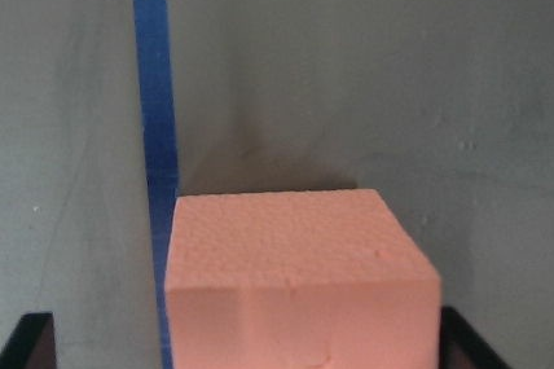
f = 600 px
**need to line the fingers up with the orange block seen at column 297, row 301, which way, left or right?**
right

